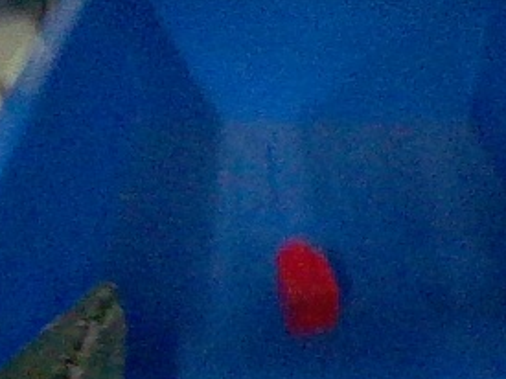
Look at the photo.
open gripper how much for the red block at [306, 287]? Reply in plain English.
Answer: For the red block at [306, 287], the width is 3.7 centimetres.
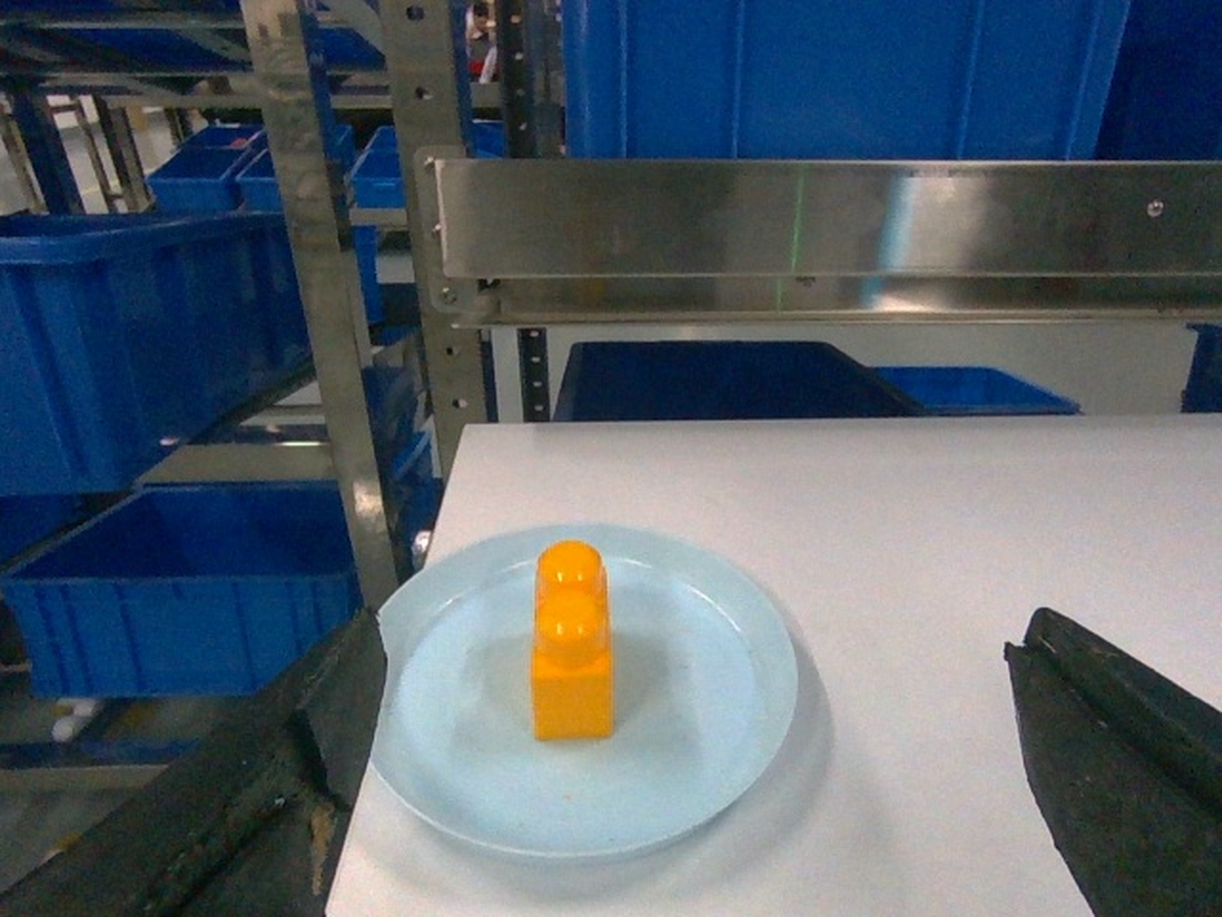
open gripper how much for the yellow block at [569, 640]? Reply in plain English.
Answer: For the yellow block at [569, 640], the width is 3.1 centimetres.
